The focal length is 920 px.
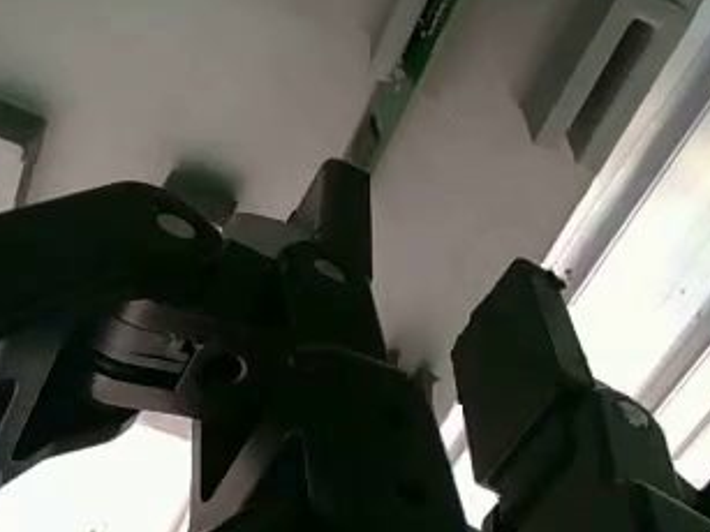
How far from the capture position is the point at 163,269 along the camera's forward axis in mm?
113

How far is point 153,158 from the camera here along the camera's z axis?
0.698 feet

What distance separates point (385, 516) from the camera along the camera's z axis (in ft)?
0.257

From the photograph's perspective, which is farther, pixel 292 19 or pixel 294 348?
pixel 292 19

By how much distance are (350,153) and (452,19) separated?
44mm

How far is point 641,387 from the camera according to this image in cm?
24.6

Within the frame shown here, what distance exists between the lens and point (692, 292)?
0.231 metres

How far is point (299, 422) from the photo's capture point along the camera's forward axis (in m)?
0.088

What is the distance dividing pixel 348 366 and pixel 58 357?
0.032 m

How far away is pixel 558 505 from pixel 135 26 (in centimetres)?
13.7

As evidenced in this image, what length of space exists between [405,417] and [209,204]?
13.4 cm

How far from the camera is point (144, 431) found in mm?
263

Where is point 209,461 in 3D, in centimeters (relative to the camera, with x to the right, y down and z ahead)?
(-1.7, 2.4, 11.0)

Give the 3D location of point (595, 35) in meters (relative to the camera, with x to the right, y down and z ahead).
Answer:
(0.045, -0.043, 0.173)

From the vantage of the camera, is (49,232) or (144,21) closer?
(49,232)

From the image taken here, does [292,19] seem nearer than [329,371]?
No

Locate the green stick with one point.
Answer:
(433,1)

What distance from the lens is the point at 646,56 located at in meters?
0.174
